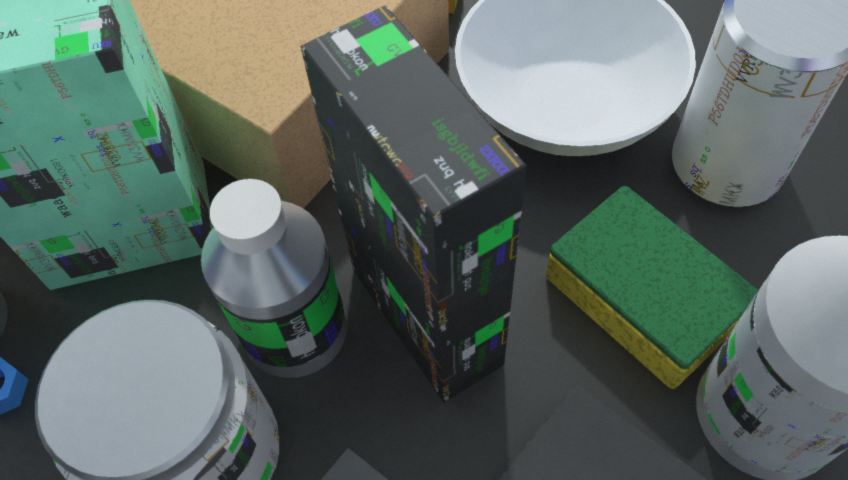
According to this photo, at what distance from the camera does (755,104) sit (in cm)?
40.6

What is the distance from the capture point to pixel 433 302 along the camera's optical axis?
1.100 feet

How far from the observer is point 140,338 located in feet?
1.134

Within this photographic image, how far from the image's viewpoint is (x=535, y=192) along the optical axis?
1.618 ft

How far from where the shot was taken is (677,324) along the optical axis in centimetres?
41.0

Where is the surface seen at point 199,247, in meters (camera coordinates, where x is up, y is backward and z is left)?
(-0.004, -0.473, 0.127)

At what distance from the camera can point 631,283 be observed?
0.423 metres

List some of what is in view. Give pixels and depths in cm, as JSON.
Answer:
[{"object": "sponge", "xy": [649, 285], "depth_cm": 42.2}, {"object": "box", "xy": [419, 196], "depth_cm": 27.9}]

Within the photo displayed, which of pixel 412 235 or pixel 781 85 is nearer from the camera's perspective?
pixel 412 235

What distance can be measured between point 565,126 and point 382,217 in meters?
0.210

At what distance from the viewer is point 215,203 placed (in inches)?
13.88

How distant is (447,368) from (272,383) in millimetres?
103

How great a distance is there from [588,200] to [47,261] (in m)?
0.304

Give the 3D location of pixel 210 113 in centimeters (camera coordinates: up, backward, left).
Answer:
(6.9, -45.3, 11.6)

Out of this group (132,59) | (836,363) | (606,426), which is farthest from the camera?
(606,426)

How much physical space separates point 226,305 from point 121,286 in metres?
0.126

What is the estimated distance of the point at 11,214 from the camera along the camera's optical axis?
0.409m

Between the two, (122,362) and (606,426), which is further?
(606,426)
